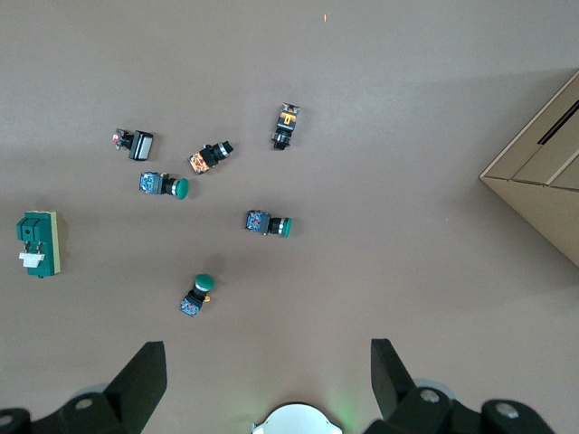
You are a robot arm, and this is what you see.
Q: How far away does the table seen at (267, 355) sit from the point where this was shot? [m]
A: approx. 0.708 m
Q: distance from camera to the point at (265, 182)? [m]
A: approx. 0.637 m
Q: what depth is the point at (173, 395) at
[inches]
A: approx. 28.8 in
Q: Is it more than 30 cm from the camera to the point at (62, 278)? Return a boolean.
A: true
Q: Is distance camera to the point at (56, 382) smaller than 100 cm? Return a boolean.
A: true
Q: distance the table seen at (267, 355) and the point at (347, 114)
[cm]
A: approx. 49.3 cm
